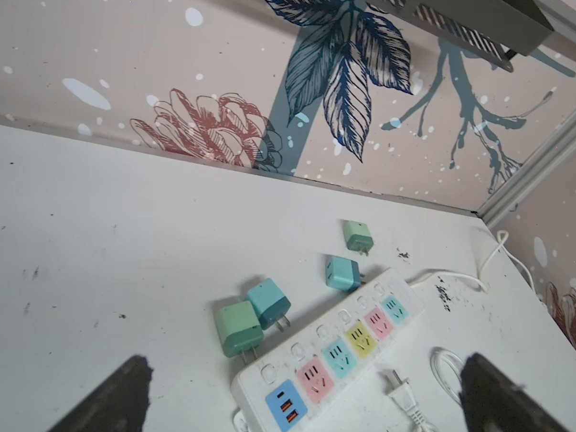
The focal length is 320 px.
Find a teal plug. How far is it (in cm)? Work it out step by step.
Pixel: (265, 297)
Edges: (260, 284), (282, 329)
Span in the image = √((282 - 260)² + (329 - 284)²) = 50 px
Actual span ≈ 5.9 cm
Depth = focal length · actual span / span in the image = 320 · 5.9 / 50 = 37.8 cm
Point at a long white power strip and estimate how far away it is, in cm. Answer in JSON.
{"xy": [284, 388], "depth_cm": 32.8}
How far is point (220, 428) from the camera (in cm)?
30.9
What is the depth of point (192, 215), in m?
0.470
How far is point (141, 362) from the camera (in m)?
0.091
